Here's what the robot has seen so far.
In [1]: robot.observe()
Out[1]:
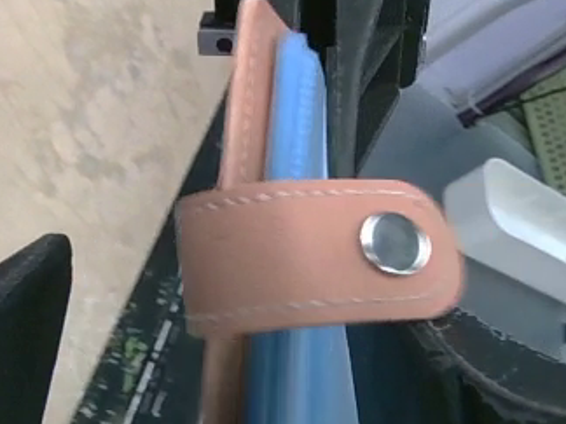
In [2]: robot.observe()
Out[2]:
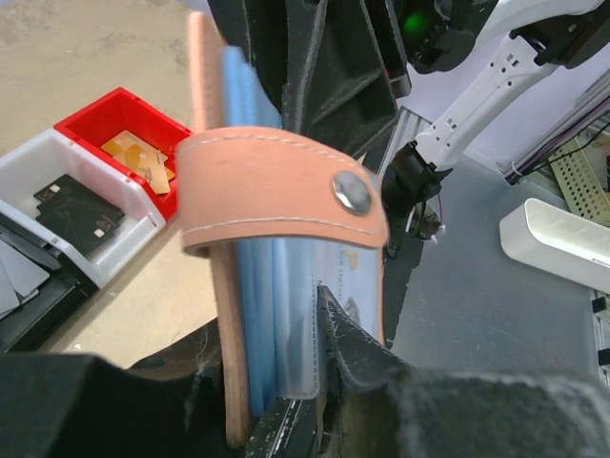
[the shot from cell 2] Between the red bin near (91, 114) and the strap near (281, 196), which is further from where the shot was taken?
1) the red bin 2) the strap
1

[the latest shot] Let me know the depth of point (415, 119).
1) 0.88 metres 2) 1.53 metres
1

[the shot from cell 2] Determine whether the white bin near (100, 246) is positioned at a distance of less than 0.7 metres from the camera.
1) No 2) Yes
2

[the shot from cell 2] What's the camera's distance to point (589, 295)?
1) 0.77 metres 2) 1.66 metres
1

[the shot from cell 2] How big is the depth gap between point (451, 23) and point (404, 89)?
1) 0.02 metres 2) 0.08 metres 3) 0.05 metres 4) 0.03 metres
2

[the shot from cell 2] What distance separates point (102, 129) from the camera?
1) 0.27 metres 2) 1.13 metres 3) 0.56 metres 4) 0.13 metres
3

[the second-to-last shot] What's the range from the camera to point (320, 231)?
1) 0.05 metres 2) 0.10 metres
2

